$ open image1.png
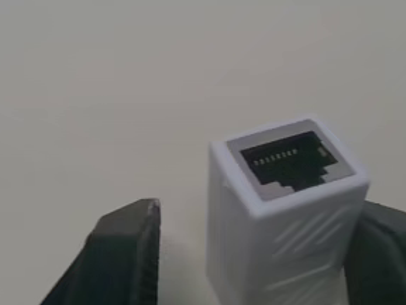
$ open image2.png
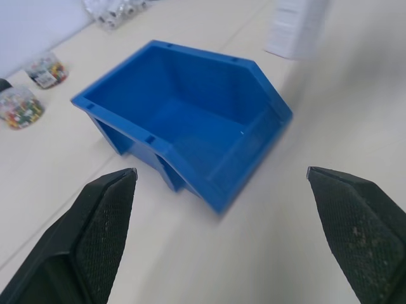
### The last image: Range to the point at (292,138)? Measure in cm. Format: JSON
{"answer_cm": 25.8}

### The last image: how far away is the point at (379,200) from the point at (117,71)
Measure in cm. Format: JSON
{"answer_cm": 26.4}

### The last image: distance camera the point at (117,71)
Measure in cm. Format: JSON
{"answer_cm": 26.7}

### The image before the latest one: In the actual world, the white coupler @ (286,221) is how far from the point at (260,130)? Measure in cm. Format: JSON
{"answer_cm": 1.7}

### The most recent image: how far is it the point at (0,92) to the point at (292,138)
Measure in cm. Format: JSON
{"answer_cm": 47.3}

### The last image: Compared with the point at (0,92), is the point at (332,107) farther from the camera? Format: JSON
{"answer": false}

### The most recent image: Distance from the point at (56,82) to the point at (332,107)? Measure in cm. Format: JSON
{"answer_cm": 45.9}

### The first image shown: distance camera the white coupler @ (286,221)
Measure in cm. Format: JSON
{"answer_cm": 8.1}

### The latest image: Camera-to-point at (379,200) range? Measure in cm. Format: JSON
{"answer_cm": 6.9}

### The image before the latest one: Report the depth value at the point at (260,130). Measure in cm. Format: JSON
{"answer_cm": 9.0}

